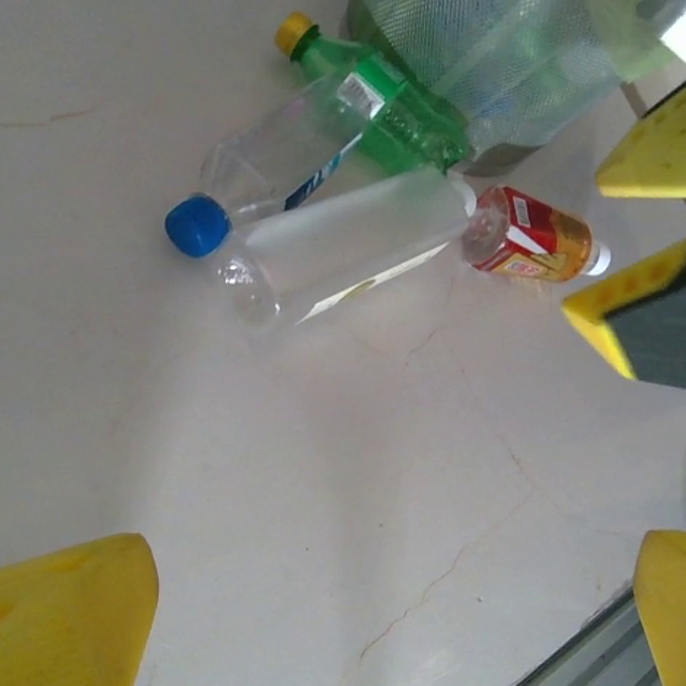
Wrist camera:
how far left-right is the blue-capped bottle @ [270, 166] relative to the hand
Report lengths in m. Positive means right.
-0.074
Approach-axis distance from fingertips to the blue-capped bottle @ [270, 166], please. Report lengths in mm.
291
